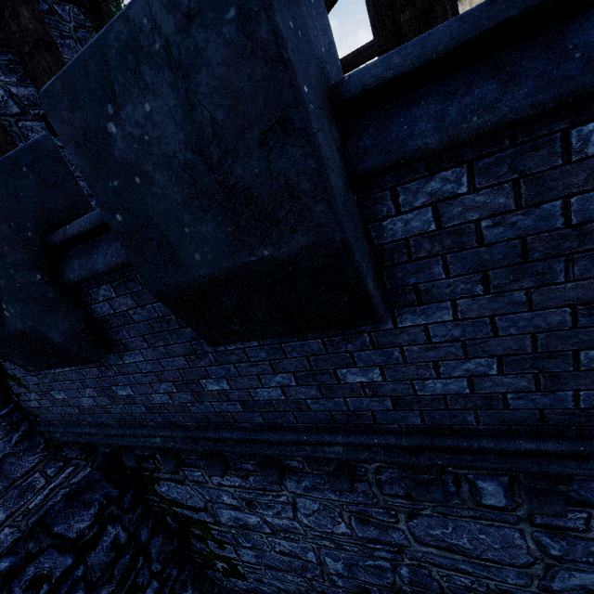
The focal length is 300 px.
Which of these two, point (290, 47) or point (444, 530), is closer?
point (290, 47)

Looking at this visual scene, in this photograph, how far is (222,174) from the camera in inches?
54.7

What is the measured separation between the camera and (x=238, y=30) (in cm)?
111

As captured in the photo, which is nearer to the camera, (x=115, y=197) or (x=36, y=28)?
(x=115, y=197)

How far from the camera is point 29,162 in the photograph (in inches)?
114

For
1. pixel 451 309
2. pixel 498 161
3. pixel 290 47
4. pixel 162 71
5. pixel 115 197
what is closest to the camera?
pixel 290 47

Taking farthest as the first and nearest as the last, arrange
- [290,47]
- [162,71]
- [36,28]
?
[36,28] → [162,71] → [290,47]

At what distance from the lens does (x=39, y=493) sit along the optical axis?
5277 mm

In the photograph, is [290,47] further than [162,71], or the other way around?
[162,71]

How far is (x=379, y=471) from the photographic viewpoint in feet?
11.6

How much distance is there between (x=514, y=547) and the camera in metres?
3.34

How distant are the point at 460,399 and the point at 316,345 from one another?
1.10 meters

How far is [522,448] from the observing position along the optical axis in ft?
6.78

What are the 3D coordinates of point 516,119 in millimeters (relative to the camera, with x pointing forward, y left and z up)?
(1290, -953, 772)

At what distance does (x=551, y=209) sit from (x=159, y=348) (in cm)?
323

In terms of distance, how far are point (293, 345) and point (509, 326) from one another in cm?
146

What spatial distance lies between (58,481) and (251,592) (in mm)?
5045

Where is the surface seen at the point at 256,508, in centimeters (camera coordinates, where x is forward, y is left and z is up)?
(496, 67, -352)

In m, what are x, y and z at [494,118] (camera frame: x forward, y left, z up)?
(1.31, -0.87, 0.79)

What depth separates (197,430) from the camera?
3457 mm

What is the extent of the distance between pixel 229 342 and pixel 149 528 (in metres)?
6.88

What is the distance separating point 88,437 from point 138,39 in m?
5.73

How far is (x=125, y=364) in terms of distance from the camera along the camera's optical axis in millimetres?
3367
